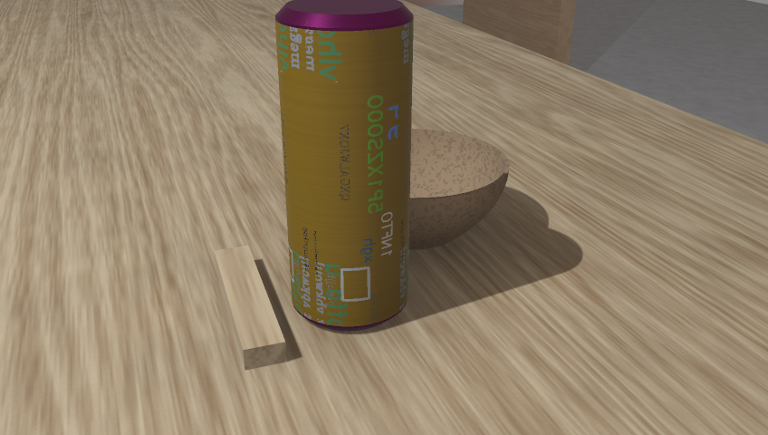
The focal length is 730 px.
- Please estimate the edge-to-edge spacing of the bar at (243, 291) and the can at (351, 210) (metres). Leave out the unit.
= 0.011
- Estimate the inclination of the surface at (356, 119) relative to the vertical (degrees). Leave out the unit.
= 0
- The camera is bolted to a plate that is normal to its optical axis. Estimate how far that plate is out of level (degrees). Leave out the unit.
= 64
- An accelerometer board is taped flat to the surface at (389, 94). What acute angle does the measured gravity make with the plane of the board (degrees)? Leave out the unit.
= 0
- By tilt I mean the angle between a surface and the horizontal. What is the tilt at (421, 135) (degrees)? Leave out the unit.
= 84
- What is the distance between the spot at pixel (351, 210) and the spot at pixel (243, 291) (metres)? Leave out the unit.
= 0.073
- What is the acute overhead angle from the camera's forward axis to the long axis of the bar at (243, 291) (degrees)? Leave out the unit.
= 19
